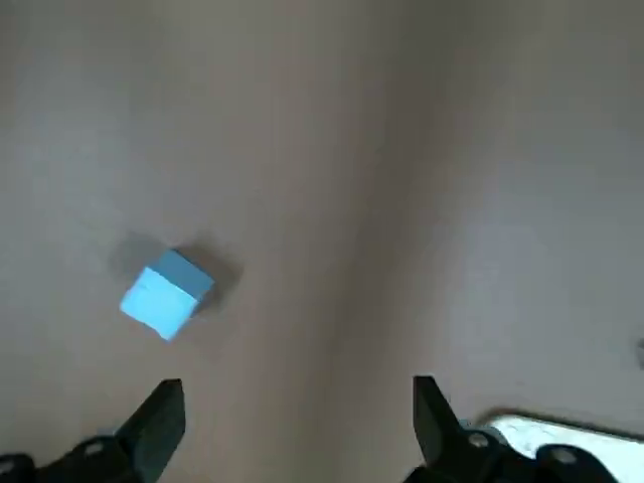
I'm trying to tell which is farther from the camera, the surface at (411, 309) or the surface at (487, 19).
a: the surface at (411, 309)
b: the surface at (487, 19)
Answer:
a
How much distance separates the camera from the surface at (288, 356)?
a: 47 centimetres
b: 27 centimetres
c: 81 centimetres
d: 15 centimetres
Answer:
a
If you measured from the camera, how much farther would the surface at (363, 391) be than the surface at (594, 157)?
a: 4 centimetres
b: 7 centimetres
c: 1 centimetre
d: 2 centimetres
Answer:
b
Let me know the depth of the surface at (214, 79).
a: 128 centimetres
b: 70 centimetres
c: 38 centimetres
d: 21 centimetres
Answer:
c
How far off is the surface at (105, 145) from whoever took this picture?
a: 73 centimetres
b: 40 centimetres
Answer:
b
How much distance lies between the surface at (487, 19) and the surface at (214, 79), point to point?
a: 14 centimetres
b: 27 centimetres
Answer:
b
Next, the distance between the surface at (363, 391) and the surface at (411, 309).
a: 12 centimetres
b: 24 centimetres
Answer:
a
